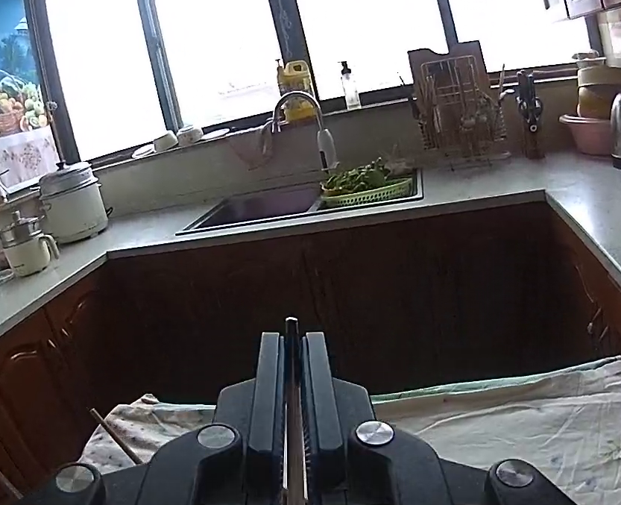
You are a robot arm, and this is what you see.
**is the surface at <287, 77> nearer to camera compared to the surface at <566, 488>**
nope

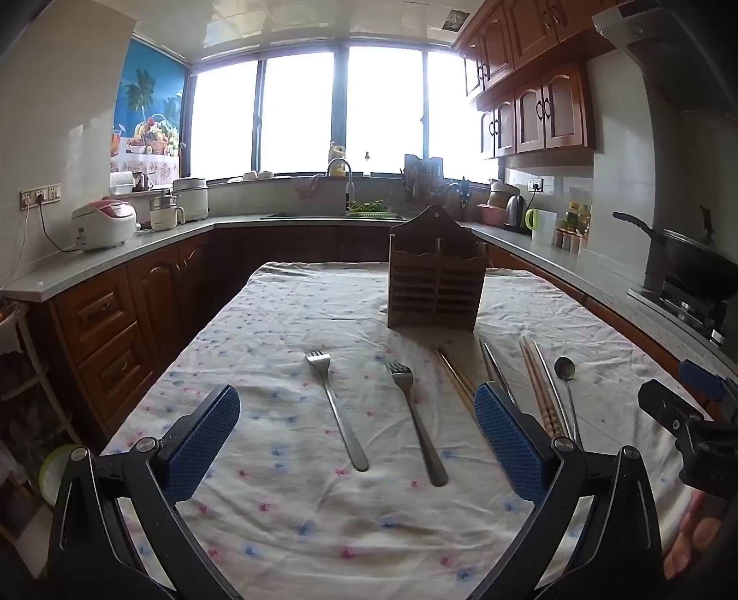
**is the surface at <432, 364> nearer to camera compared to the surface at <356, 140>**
yep

